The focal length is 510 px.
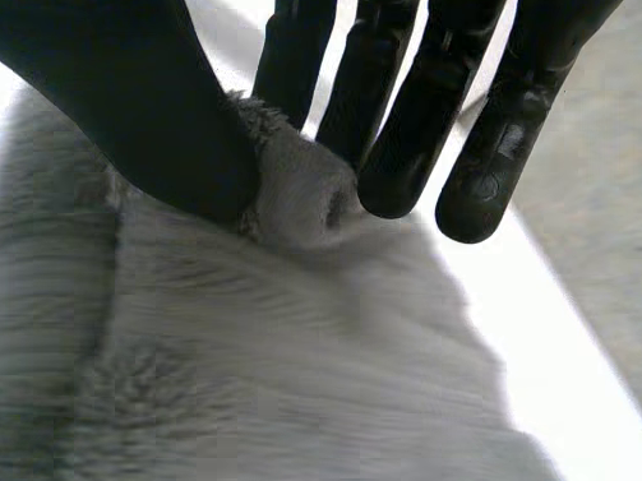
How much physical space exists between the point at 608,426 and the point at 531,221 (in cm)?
31.8

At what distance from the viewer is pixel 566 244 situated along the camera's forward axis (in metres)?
0.652

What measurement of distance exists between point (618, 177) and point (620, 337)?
20.1cm

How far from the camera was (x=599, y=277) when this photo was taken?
0.611 meters

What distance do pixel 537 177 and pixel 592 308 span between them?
20.1 centimetres

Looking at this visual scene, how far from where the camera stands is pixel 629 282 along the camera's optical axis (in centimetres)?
58.5

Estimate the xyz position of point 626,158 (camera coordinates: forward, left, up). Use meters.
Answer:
(0.632, -0.385, 0.103)

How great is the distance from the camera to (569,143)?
2.277ft

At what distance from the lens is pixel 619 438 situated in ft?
1.482

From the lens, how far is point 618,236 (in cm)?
61.1

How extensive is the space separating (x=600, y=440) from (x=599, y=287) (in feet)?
0.820

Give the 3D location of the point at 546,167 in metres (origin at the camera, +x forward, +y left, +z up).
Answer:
(0.707, -0.318, 0.102)

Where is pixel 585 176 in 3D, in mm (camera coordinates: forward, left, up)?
(664, -349, 84)

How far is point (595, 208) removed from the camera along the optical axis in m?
0.641

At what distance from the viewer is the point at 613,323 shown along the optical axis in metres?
0.583

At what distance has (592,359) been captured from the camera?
1.796 ft
